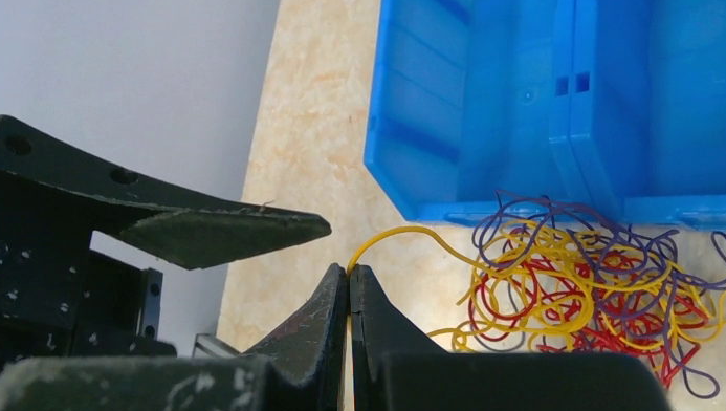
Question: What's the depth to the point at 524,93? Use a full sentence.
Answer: The camera is separated from the point at 524,93 by 38.0 cm.

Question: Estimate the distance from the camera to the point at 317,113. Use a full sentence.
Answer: Looking through the camera, the point at 317,113 is about 58.0 cm away.

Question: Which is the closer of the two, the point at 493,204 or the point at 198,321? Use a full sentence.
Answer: In this photo, of the point at 493,204 and the point at 198,321, the one closer to the camera is the point at 493,204.

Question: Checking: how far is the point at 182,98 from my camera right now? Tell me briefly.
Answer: The point at 182,98 is at a depth of 65.3 cm.

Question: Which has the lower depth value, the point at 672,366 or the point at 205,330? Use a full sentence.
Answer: Between the point at 205,330 and the point at 672,366, the nearer to the camera turns out to be the point at 672,366.

